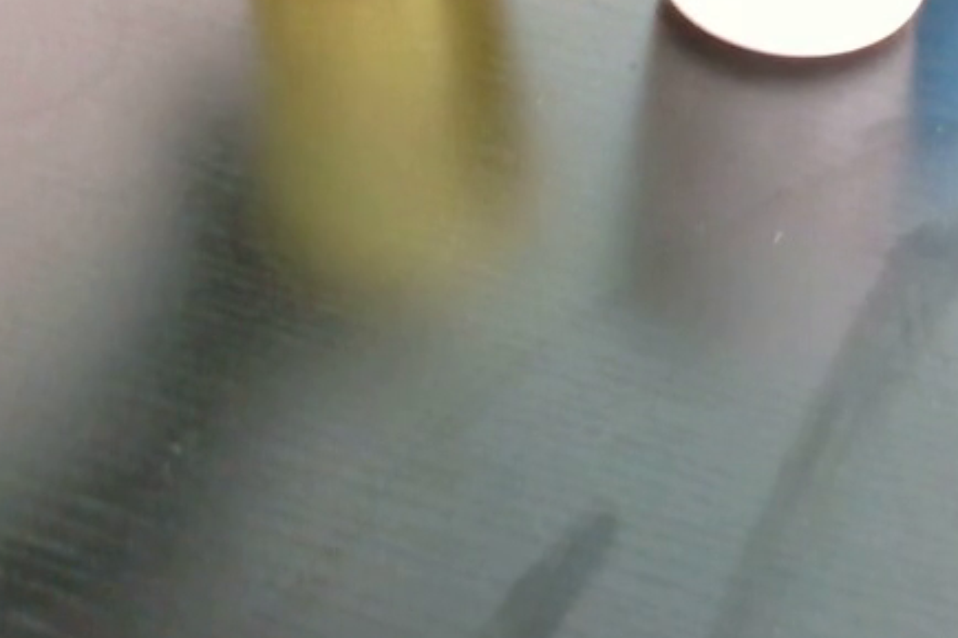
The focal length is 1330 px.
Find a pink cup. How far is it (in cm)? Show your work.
Position in the image: (797, 5)
Edges: (678, 13), (914, 13)
Span in pixels = 914 − 678 = 236 px
Actual span ≈ 5.1 cm
Distance = focal length × actual span ÷ span in pixels = 1330 × 5.1 ÷ 236 = 28.7 cm
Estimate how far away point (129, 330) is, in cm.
23.0
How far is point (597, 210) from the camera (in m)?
0.254
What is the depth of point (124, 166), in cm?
25.4
